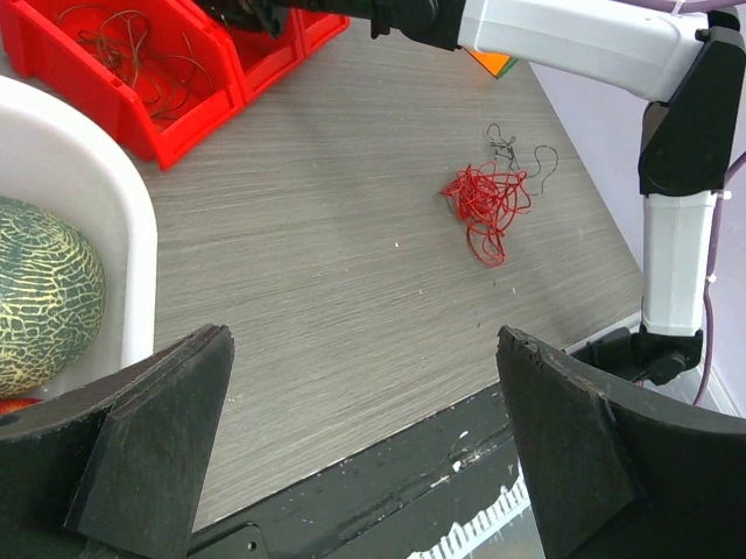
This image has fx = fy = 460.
Prompt: Is the green netted melon located at (53, 285) left or right of the gripper, and by how much (m)?
Response: 0.170 meters to the left

Prompt: Teleop check — nudging the hand 0.03 meters forward, would it still be short of the green netted melon located at (53, 285)? True or false?
Response: true

